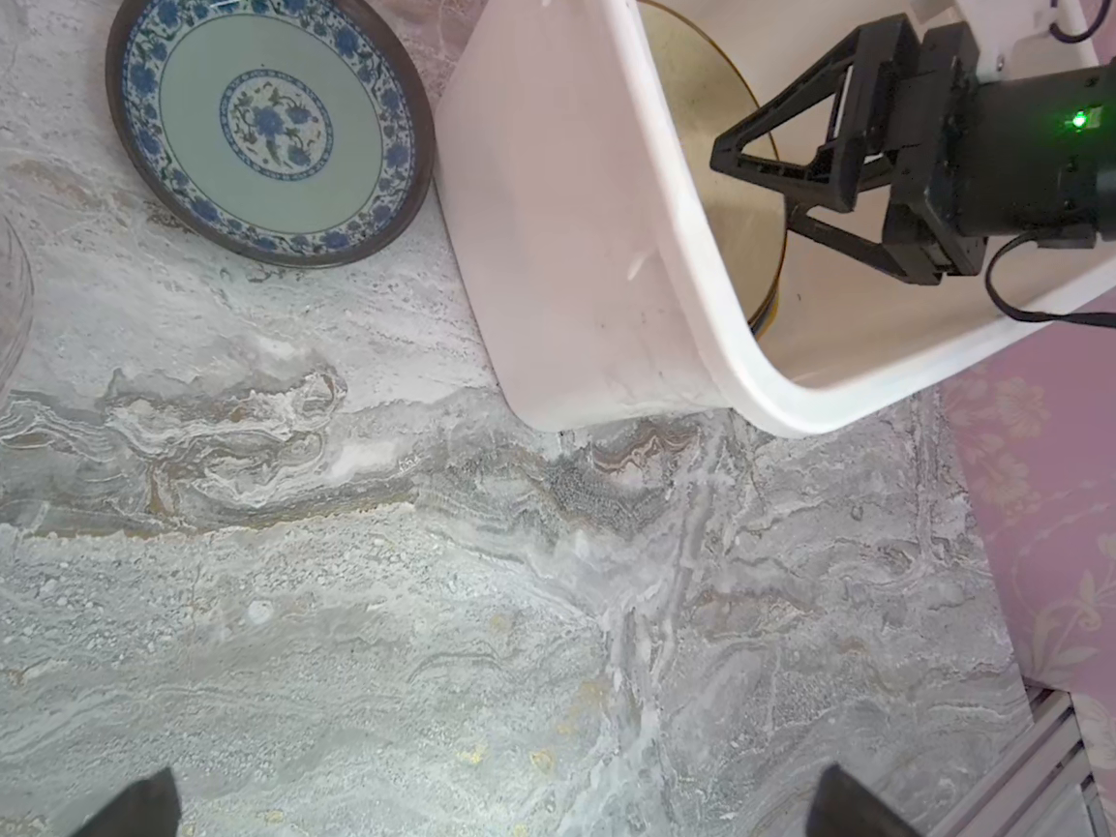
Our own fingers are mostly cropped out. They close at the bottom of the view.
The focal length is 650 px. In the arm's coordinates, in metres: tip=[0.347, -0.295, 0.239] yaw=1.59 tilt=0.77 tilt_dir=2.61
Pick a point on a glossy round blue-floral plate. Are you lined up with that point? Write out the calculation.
Glossy round blue-floral plate: pixel (263, 86)
Going straight down, the gripper lands at: (256, 640)
Offset right in the image ≈ -0.011 m
Offset up in the image ≈ 0.252 m
Image right, in the arm's axes = (cos(yaw), sin(yaw)) = (cos(1.59), sin(1.59)) = (-0.019, 1.000)
Image up, in the arm's axes = (-sin(yaw), cos(yaw)) = (-1.000, -0.019)
Move = offset right × image right + offset up × image up = -0.011 × (-0.019, 1.000) + 0.252 × (-1.000, -0.019) = (-0.252, -0.016) m
Goal = tip + move = (0.347, -0.295) + (-0.252, -0.016) = (0.095, -0.311) m
Length of the move = √((-0.252)² + (-0.016)²) = 0.253 m
Lined up (within 0.02 m)? 0.253 ≥ 0.02, so no
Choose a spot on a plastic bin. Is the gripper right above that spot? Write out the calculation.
Plastic bin: pixel (599, 287)
Going straight down, the gripper lands at: (256, 640)
Offset right in the image ≈ 0.105 m
Offset up in the image ≈ 0.132 m
Image right, in the arm's axes = (cos(yaw), sin(yaw)) = (cos(1.59), sin(1.59)) = (-0.019, 1.000)
Image up, in the arm's axes = (-sin(yaw), cos(yaw)) = (-1.000, -0.019)
Move = offset right × image right + offset up × image up = 0.105 × (-0.019, 1.000) + 0.132 × (-1.000, -0.019) = (-0.134, 0.102) m
Goal = tip + move = (0.347, -0.295) + (-0.134, 0.102) = (0.213, -0.193) m
Length of the move = √((-0.134)² + 0.102²) = 0.168 m
Lined up (within 0.02 m)? 0.168 ≥ 0.02, so no
